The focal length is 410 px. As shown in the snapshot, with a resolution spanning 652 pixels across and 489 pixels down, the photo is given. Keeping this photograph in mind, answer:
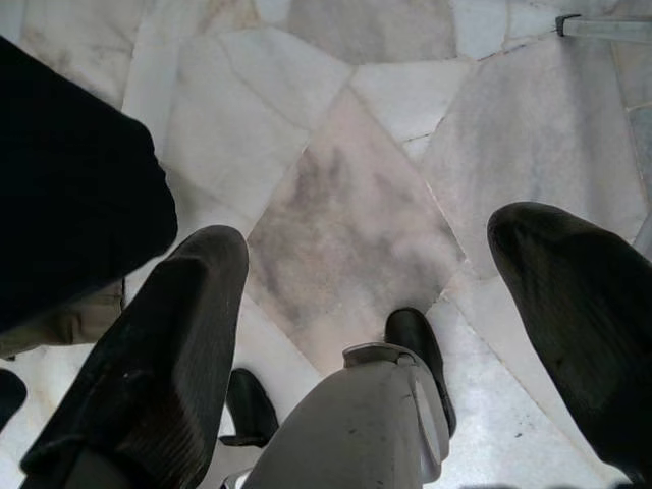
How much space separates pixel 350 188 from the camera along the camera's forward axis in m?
0.619

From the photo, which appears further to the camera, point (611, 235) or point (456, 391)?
point (456, 391)

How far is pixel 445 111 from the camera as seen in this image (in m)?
0.585

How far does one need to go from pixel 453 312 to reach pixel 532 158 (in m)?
0.233

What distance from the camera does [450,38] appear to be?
586 millimetres

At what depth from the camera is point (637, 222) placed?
0.518m

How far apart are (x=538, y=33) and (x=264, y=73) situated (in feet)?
1.314

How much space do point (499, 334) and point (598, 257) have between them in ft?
1.768

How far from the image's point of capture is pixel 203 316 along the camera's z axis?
66 mm

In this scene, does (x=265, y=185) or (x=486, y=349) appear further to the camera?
(x=265, y=185)

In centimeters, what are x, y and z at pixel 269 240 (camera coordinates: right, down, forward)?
(-8.8, -0.2, 65.1)

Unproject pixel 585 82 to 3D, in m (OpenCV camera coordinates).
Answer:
(0.338, -0.209, 0.538)

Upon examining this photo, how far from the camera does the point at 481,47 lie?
0.575 metres

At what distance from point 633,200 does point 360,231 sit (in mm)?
351

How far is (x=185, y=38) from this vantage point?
2.329 feet

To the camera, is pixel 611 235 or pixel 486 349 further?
pixel 486 349

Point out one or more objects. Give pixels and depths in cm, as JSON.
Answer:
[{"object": "marble floor", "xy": [346, 214], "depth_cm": 61.9}]

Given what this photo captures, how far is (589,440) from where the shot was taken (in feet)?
0.231
